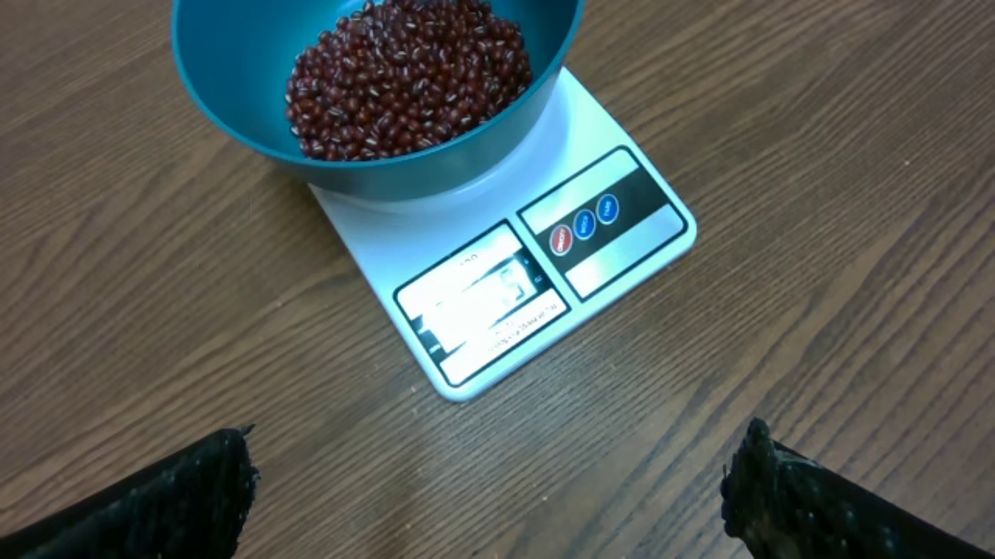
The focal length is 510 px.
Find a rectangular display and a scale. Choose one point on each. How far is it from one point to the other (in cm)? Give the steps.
Rectangular display: at (482, 300), depth ≈ 24.4 cm
Scale: at (499, 258), depth ≈ 24.9 cm
Difference across the image ≈ 2.2 cm
Depth difference = 24.9 − 24.4 = 0.5 cm
Total distance = √(difference across the image² + depth difference²) = √(2.2² + 0.5²) = 2.3 cm
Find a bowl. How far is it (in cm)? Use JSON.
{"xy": [240, 38], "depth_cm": 23.4}
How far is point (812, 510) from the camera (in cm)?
7.4
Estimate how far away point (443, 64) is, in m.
0.240
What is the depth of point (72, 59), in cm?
33.8
